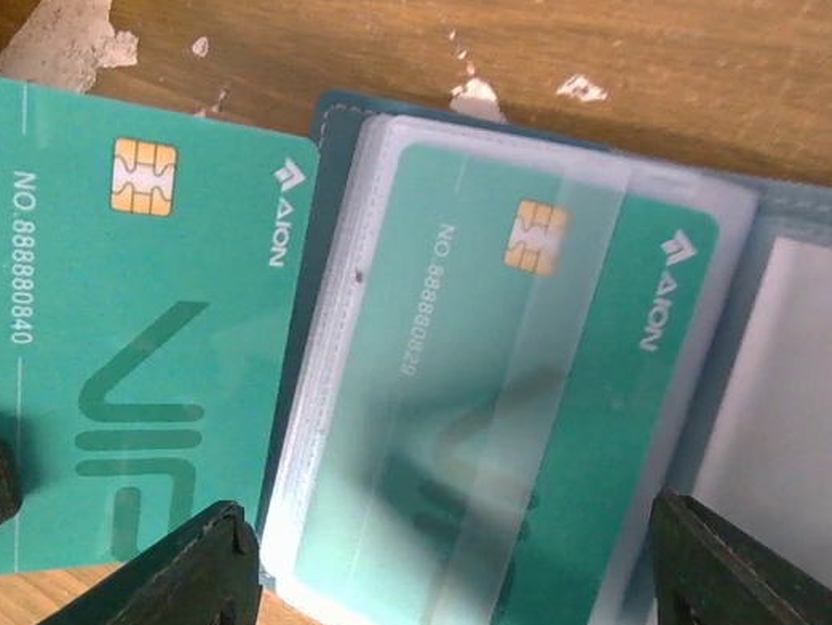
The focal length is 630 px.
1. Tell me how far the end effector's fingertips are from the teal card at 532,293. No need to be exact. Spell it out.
forty millimetres
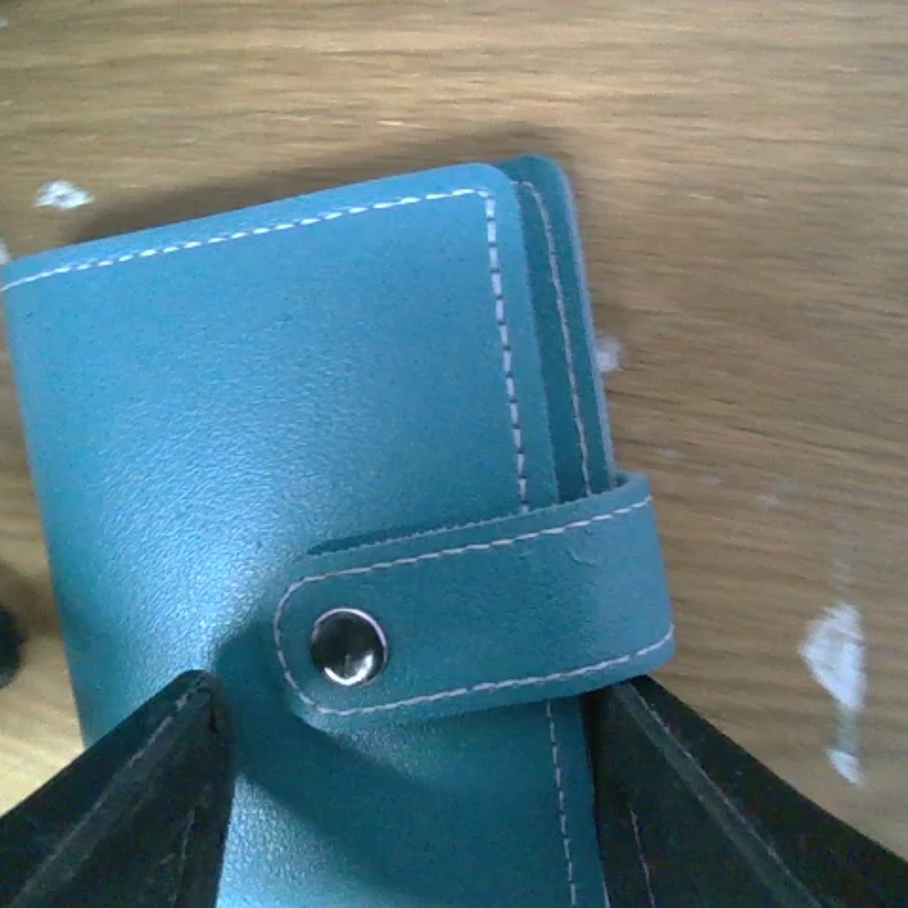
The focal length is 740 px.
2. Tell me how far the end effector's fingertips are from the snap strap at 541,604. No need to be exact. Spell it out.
twenty-six millimetres
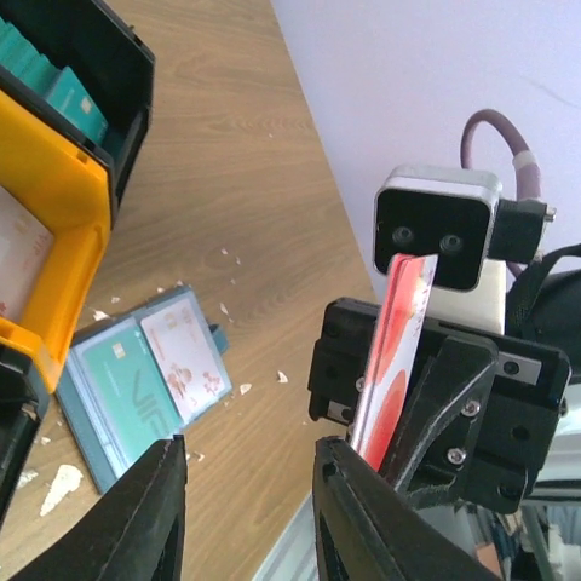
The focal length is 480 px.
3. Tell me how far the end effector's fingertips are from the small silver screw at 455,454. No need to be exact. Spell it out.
one hundred nineteen millimetres
